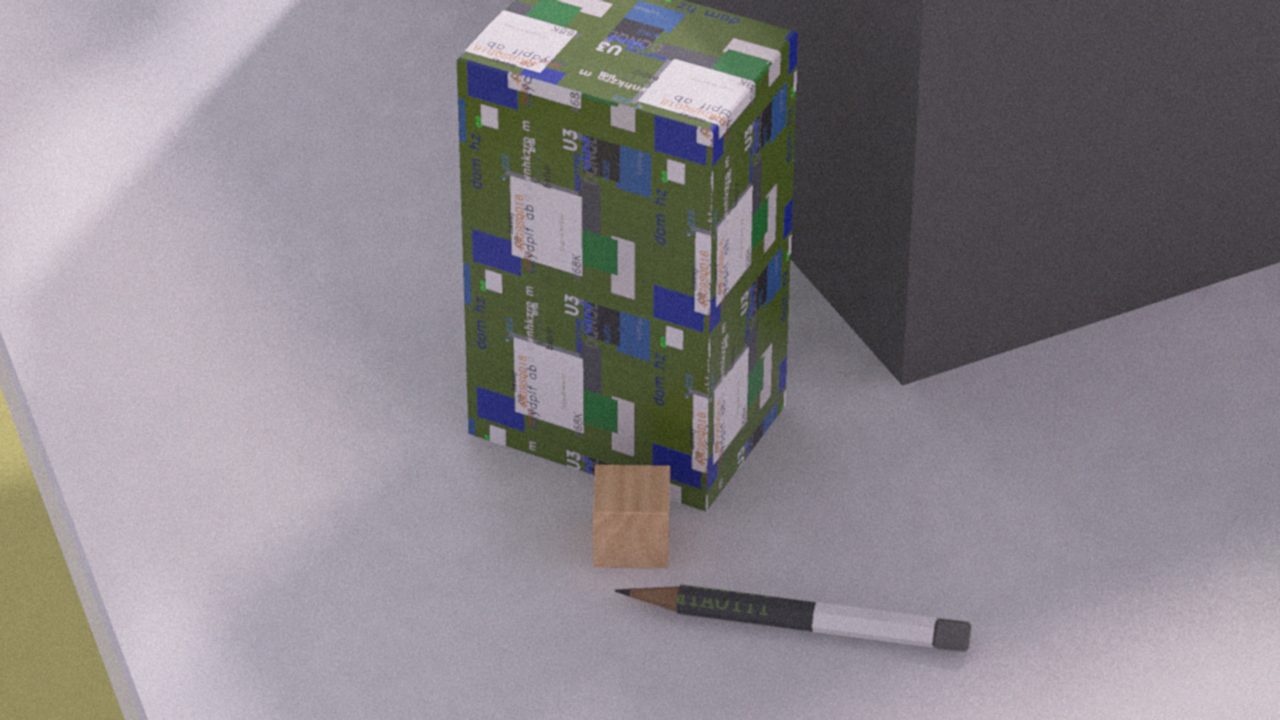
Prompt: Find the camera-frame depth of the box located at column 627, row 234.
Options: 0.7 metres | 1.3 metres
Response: 1.3 metres

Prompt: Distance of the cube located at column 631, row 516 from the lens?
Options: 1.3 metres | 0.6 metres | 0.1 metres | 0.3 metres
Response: 1.3 metres

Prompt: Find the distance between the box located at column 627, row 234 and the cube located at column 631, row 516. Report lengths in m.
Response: 0.1 metres.

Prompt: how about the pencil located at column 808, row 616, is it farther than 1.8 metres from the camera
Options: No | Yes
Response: No

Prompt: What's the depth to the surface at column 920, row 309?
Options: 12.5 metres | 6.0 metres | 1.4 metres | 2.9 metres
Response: 1.4 metres

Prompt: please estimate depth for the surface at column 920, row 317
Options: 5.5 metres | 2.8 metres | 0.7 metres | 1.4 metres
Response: 1.4 metres

